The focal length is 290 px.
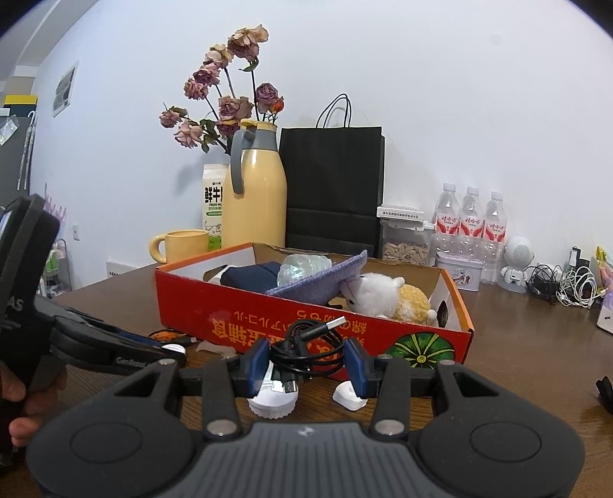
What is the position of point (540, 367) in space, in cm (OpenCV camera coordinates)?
(28.9, 11.3, 25.1)

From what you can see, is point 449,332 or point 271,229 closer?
point 449,332

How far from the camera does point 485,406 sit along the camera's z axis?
0.06 m

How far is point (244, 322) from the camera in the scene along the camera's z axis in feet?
0.86

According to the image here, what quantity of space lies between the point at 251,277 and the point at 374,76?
661 millimetres

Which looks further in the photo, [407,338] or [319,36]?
[319,36]

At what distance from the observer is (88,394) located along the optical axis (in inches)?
7.08

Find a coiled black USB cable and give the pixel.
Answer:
[306,345]

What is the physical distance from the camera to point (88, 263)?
1.25m

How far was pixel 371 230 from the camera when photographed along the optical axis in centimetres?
60.4

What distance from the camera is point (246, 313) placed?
0.26 metres

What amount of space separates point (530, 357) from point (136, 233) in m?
1.29

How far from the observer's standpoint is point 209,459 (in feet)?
0.14

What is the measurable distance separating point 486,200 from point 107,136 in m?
1.55

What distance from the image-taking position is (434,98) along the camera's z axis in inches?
22.69

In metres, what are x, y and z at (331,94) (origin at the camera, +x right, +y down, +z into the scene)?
(0.067, -0.497, 0.664)

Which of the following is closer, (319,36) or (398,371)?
(398,371)

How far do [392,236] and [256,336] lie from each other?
1.398 ft
